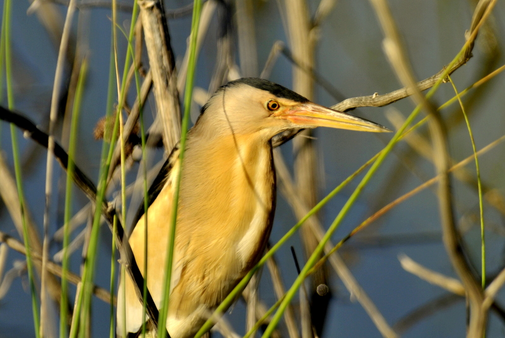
[request] Estimate depth: the bare twig at x=431, y=275. Use inches.
[reply] 15.8 inches
[request] From the camera, how far is point x=228, y=162 in inches?
[reply] 21.1 inches
[request] depth from camera for point x=218, y=189
Use inches.
[reply] 21.0 inches
[request] Can you estimate how far point x=156, y=278 is from point x=197, y=193 in inches?
[reply] 2.6 inches
[request] What's the camera depth reading for point x=197, y=193 in inches?
[reply] 21.0 inches
